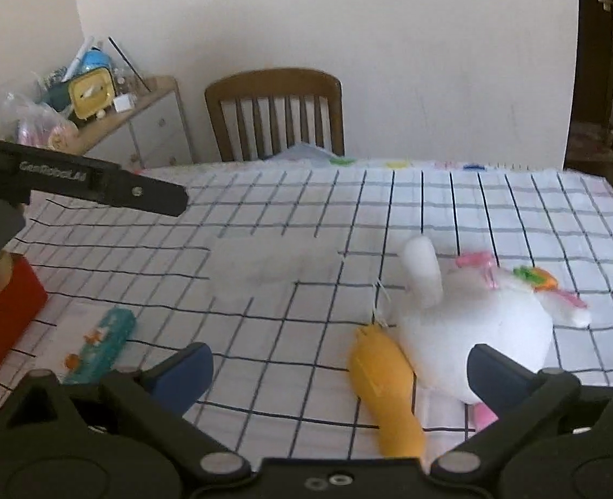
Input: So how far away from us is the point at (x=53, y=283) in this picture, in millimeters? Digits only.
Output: 447
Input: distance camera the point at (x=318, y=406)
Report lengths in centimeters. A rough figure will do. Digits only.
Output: 27
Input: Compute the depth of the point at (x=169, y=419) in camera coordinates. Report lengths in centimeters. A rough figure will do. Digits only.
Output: 7
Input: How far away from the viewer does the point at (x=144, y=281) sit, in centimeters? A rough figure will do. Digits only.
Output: 42
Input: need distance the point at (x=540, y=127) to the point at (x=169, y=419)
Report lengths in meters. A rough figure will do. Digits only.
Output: 1.34
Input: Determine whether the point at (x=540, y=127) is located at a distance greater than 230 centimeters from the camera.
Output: No.
